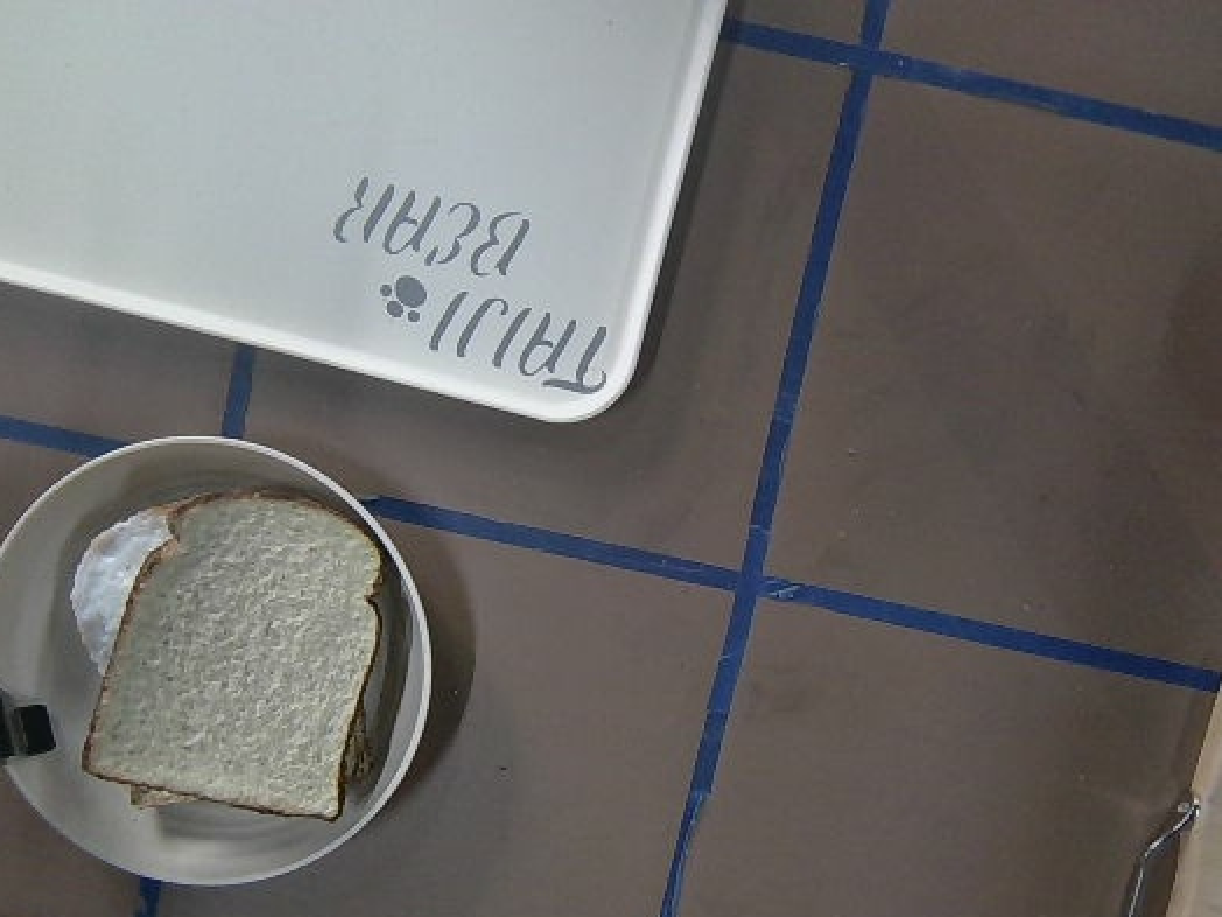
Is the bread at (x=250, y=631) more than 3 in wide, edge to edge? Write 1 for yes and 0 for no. 1
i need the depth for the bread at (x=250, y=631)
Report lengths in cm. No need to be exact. Roughly 47 cm.
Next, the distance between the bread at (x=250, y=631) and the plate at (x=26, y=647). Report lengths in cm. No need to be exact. Roughly 11 cm.
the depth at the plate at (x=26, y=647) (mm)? Roughly 481 mm.
